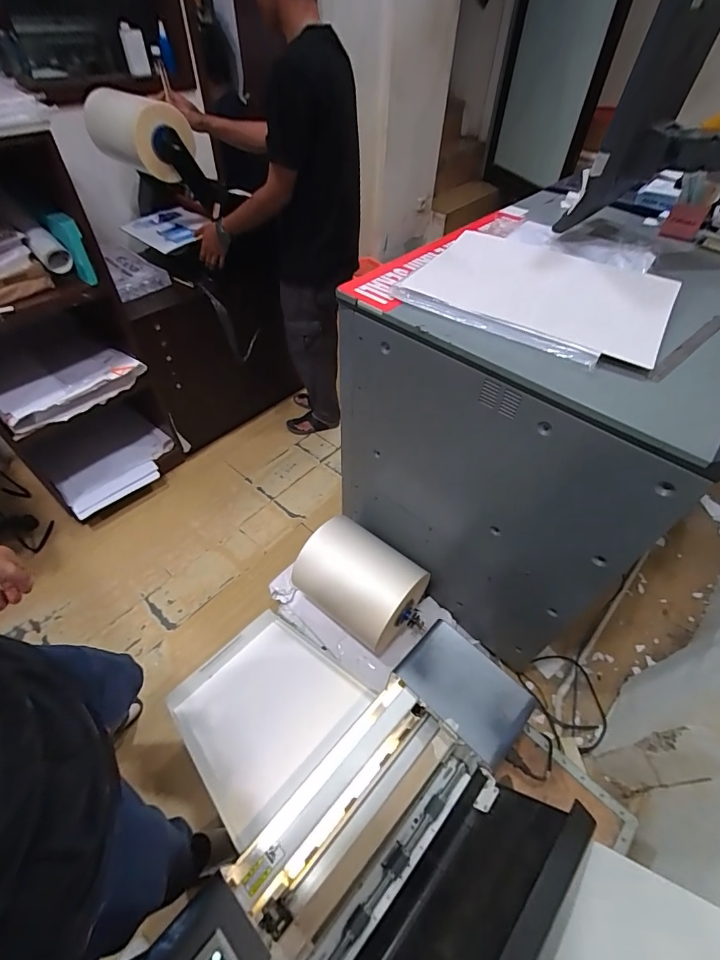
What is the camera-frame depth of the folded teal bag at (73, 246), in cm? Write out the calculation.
Edges: (48, 213), (96, 286)
Actual size parallel to the image plane ≈ 25.8 cm
Size in the image = √((96 - 48)² + (286 - 213)²) = 87 px
Focal length ≈ 420 px
Distance = focal length · actual size / size in the image = 420 · 25.8 / 87 = 124.6 cm
